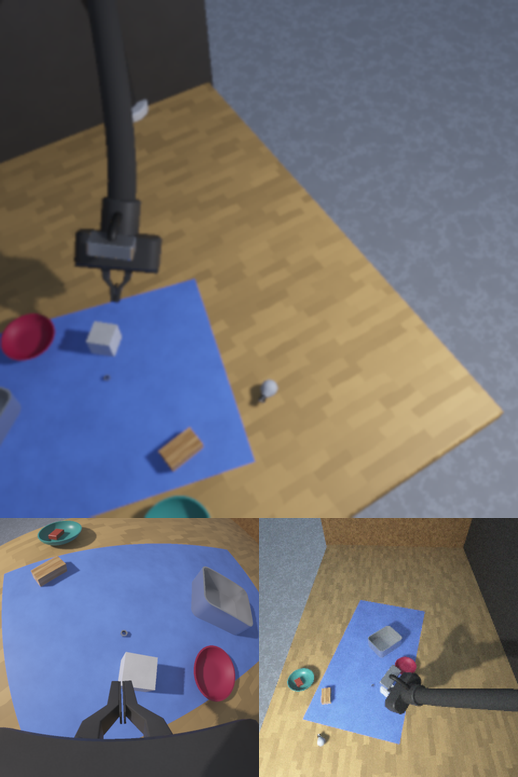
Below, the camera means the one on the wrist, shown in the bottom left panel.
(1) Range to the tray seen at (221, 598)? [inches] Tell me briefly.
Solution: The camera is separated from the tray seen at (221, 598) by 12.5 in.
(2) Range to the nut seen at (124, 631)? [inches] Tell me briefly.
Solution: The camera is separated from the nut seen at (124, 631) by 9.5 in.
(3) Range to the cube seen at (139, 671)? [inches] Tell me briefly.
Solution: The camera is separated from the cube seen at (139, 671) by 7.3 in.
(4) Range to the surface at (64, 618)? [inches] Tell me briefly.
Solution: The camera is separated from the surface at (64, 618) by 9.1 in.
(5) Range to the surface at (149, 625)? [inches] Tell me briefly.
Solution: The camera is separated from the surface at (149, 625) by 10.1 in.
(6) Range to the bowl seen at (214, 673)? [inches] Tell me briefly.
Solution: The camera is separated from the bowl seen at (214, 673) by 9.7 in.
